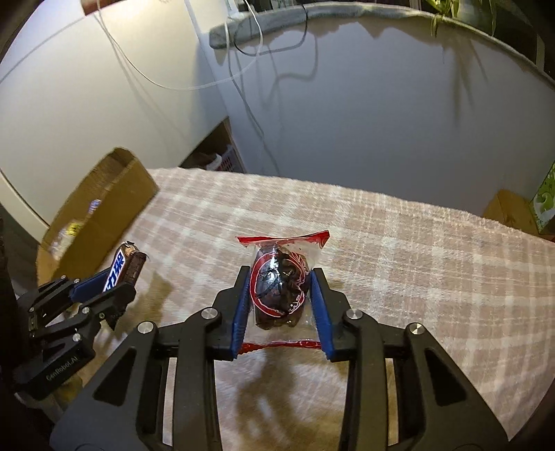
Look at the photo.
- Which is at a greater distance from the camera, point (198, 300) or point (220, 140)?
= point (220, 140)
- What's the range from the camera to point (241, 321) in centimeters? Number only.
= 7.8
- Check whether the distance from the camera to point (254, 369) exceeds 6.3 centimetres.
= Yes
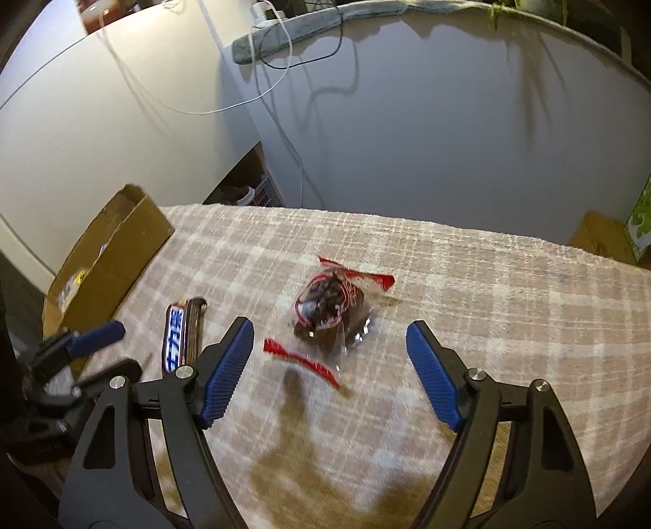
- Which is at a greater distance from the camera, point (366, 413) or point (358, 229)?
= point (358, 229)
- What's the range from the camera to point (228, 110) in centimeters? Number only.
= 54.4
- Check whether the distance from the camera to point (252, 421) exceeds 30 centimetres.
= No
